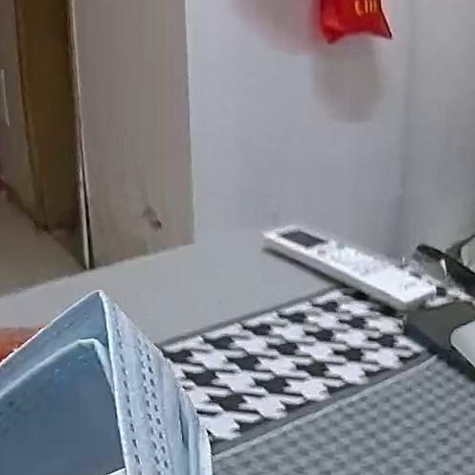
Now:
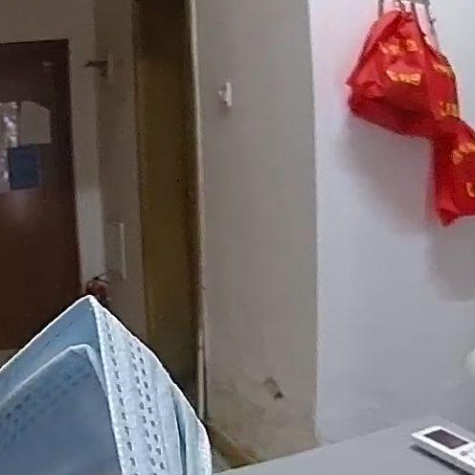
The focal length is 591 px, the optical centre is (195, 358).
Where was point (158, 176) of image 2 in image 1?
[36, 18]
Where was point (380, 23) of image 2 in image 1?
out of view
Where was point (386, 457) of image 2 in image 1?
[232, 260]
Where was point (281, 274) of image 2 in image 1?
[153, 98]
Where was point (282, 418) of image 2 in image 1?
[163, 249]
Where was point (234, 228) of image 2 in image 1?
[107, 58]
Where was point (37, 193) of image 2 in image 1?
out of view
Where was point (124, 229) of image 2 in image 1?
[5, 76]
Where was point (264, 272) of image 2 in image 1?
[138, 99]
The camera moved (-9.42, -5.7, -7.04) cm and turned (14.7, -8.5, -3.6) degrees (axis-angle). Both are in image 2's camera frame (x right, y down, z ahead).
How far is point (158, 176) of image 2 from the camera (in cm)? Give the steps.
In image 1: (36, 18)
Lens distortion: too large to triangulate
Depth by eye ≈ 276.3 cm
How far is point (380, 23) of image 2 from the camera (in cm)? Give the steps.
In image 1: out of view, so can't triangulate
Depth by eye ≈ 130.4 cm
